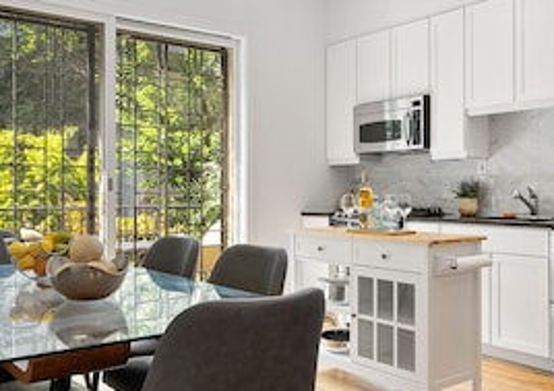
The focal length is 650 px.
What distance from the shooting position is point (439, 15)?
4721mm

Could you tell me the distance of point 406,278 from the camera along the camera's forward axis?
10.2ft

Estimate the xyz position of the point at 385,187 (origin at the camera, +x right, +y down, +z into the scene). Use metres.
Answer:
(0.94, -0.07, 5.53)

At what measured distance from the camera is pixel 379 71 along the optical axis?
522cm

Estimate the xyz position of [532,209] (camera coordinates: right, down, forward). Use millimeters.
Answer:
(1765, 98, 4406)

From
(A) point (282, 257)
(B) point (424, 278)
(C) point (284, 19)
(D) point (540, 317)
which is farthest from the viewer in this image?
(C) point (284, 19)

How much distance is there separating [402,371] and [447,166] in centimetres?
224

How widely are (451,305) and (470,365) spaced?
14.5 inches

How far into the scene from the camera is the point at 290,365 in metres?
1.29

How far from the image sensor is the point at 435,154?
15.6 ft

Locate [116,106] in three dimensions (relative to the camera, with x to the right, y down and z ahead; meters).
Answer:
(-1.13, -0.63, 4.60)

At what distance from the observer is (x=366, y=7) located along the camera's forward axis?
5.37 metres

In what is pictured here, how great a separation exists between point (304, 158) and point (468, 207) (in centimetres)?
153

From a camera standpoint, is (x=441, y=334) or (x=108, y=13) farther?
(x=108, y=13)

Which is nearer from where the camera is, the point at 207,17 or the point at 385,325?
the point at 385,325

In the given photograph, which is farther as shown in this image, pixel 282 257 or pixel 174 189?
pixel 174 189

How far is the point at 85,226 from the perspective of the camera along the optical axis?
14.6ft

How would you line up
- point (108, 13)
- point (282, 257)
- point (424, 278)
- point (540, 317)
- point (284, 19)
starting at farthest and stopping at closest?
1. point (284, 19)
2. point (108, 13)
3. point (540, 317)
4. point (424, 278)
5. point (282, 257)

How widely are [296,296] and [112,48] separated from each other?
3.65 m

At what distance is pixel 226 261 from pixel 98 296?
2.23 feet

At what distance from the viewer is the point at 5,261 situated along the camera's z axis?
319cm

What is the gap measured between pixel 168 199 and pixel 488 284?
240cm

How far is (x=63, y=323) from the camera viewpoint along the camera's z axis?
1.74 m
